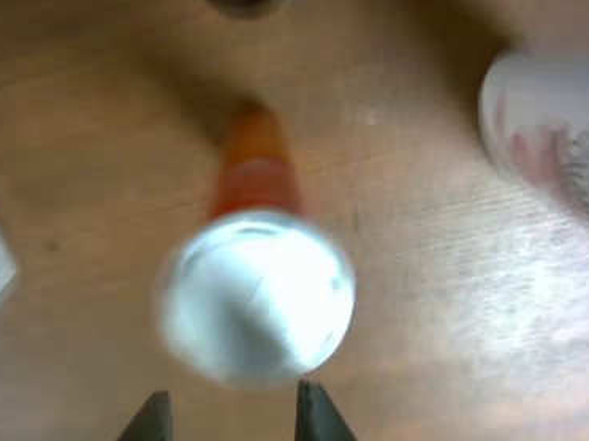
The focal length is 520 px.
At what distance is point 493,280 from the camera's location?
9.85 inches

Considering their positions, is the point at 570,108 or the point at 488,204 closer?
the point at 570,108

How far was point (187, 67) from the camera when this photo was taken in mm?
204

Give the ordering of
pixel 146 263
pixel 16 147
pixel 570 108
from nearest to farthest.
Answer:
pixel 570 108 < pixel 16 147 < pixel 146 263

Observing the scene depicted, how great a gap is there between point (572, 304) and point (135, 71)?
22.2 centimetres

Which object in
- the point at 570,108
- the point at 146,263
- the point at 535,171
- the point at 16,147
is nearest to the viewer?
the point at 570,108

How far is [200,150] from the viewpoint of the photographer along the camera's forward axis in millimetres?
217

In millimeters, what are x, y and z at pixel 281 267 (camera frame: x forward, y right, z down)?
(89, -3, 8)

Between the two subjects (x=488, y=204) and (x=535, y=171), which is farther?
(x=488, y=204)

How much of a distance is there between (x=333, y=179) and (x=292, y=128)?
0.094ft

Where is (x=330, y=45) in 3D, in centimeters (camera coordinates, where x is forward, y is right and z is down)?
(20.5, 1.3, -6.8)

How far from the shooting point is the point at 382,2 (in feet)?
0.661

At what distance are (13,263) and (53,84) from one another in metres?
0.087

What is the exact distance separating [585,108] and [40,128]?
0.194 meters

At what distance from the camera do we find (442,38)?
20.8 cm

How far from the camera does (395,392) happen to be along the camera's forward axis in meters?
0.272

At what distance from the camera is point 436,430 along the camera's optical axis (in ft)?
0.928

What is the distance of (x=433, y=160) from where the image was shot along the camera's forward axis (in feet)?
0.742

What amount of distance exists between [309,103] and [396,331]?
11.9 cm

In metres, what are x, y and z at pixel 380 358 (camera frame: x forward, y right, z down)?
(0.263, 0.042, 0.068)

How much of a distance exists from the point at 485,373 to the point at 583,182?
144 mm

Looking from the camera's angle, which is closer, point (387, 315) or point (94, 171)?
point (94, 171)

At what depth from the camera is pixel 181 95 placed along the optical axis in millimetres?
208
